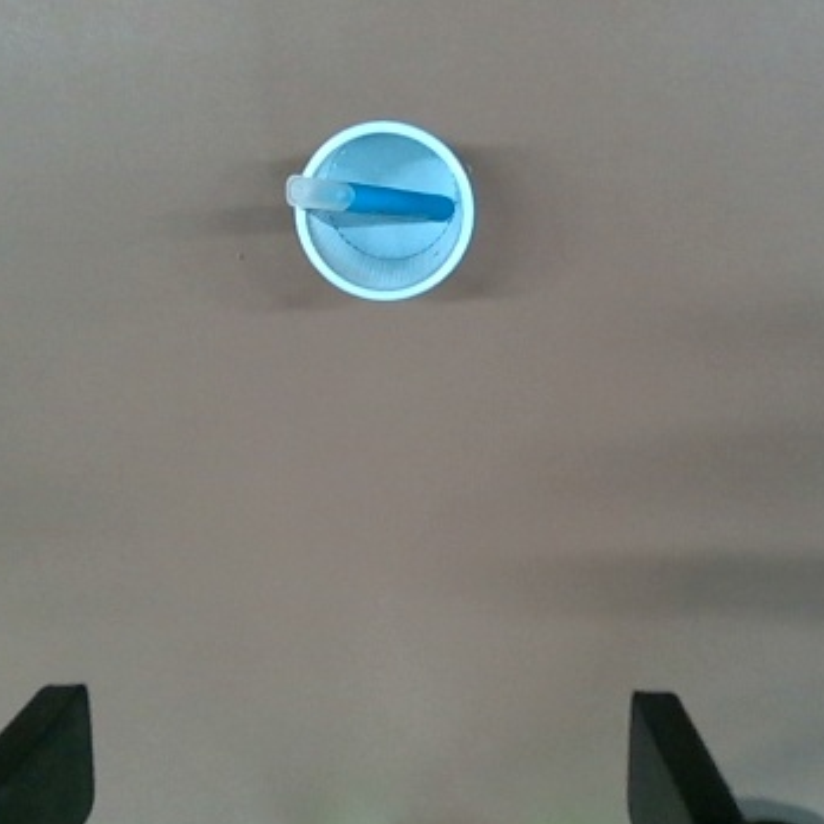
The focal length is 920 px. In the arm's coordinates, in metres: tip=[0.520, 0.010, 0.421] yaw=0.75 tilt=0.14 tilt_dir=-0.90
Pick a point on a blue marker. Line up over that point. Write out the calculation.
Blue marker: at (382, 202)
Where the gripper would land: (412, 301)
Offset right in the image ≈ -0.013 m
Offset up in the image ≈ 0.065 m
Image right, in the arm's axes = (cos(yaw), sin(yaw)) = (cos(0.75), sin(0.75)) = (0.732, 0.682)
Image up, in the arm's axes = (-sin(yaw), cos(yaw)) = (-0.682, 0.732)
Move = offset right * image right + offset up * image up = -0.013 * (0.732, 0.682) + 0.065 * (-0.682, 0.732) = (-0.054, 0.039) m
Target = tip + move = (0.520, 0.010) + (-0.054, 0.039) = (0.466, 0.049) m
Distance to move = sqrt((-0.054)^2 + 0.039^2) = 0.067 m
Lined up before moving (within 0.02 m)? 0.067 >= 0.02, so no
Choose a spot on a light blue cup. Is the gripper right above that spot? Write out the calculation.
Light blue cup: at (389, 266)
Where the gripper would land: (412, 301)
Offset right in the image ≈ -0.012 m
Offset up in the image ≈ 0.025 m
Image right, in the arm's axes = (cos(yaw), sin(yaw)) = (cos(0.75), sin(0.75)) = (0.732, 0.682)
Image up, in the arm's axes = (-sin(yaw), cos(yaw)) = (-0.682, 0.732)
Move = offset right * image right + offset up * image up = -0.012 * (0.732, 0.682) + 0.025 * (-0.682, 0.732) = (-0.026, 0.010) m
Target = tip + move = (0.520, 0.010) + (-0.026, 0.010) = (0.494, 0.020) m
Distance to move = sqrt((-0.026)^2 + 0.010^2) = 0.028 m
Lined up (within 0.02 m)? 0.028 >= 0.02, so no
